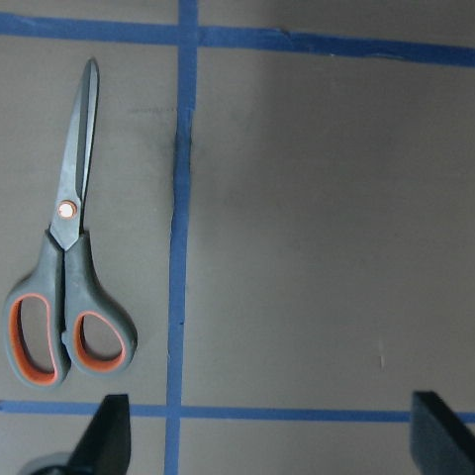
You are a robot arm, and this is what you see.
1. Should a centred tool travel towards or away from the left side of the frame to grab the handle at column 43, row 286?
Towards.
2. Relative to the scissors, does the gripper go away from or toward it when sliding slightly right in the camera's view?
Away from.
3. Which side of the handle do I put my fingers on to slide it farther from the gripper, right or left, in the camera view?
Right.
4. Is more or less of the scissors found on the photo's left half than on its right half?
More.
